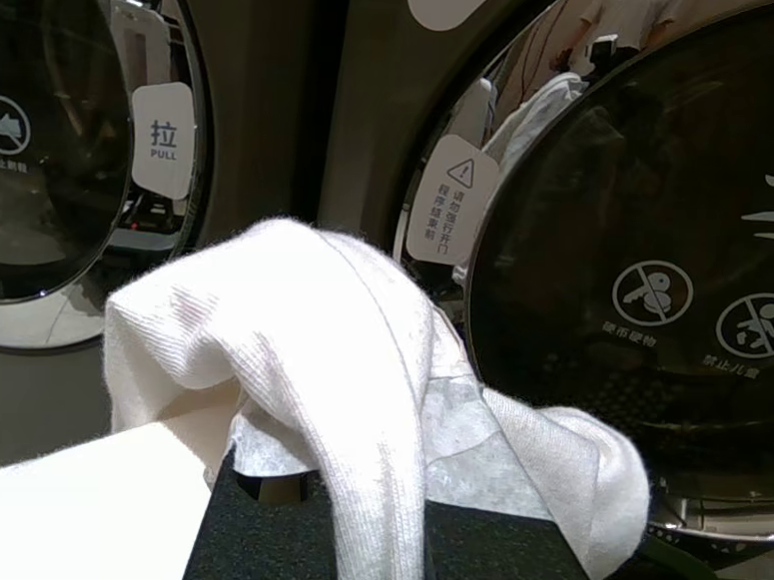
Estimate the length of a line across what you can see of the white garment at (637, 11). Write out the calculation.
Actual size ≈ 5.1 cm
Edges: (587, 8), (677, 15)
Apparent size = √((677 − 587)² + (15 − 8)²) = 90 px
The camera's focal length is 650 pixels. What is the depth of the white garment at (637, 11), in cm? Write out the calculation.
Depth = focal length × actual size / apparent size = 650 × 5.1 / 90 = 36.8 cm
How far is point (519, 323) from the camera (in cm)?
51.5
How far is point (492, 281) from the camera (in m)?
0.501
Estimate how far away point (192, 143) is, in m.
0.540
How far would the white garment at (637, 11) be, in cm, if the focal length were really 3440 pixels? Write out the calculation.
Depth = focal length × actual size / apparent size = 3440 × 5.1 / 90 = 194.9 cm
